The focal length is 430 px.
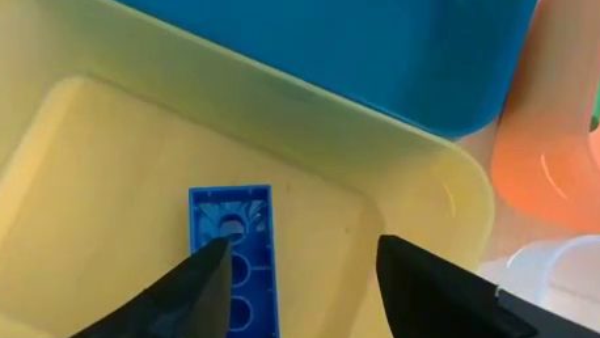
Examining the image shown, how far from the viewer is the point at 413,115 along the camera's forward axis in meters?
0.201

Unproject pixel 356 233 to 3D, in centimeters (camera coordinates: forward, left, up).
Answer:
(18.8, -2.4, -2.8)

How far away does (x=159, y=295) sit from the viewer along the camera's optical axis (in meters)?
0.070

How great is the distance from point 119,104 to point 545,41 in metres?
0.186

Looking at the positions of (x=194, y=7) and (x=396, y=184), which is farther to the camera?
(x=194, y=7)

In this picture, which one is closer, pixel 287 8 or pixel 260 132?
pixel 260 132

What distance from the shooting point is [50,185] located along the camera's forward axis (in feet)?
0.578

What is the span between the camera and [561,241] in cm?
13.4

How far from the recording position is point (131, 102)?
189 millimetres

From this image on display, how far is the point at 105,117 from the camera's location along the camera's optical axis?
18.6 centimetres

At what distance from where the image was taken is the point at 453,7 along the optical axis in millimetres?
213

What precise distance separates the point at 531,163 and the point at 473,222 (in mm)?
50

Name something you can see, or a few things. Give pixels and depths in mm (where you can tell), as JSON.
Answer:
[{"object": "blue brick", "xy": [239, 290]}, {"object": "yellow tray", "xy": [105, 152], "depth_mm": 182}, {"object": "clear tray", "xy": [591, 271]}]

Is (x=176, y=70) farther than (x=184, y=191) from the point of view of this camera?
No

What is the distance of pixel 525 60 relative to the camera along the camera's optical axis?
205mm

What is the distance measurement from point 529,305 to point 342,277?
11.5cm

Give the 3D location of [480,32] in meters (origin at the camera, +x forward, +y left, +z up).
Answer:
(0.176, -0.070, 0.053)

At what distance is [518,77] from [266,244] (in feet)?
0.454
